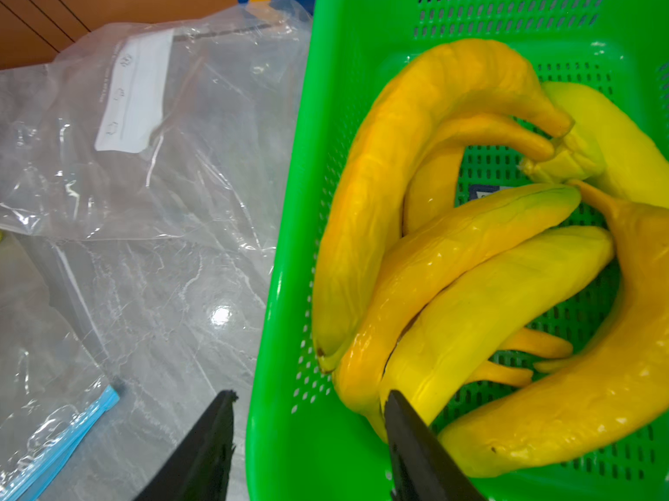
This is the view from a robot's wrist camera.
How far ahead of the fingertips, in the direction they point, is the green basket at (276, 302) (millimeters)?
The green basket at (276, 302): 51 millimeters.
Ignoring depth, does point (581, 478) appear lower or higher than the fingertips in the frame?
Point (581, 478) is lower in the frame.
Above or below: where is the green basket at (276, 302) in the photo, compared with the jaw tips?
The green basket at (276, 302) appears above the jaw tips in the photo.
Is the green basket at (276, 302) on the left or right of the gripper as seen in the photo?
Left for the green basket at (276, 302).
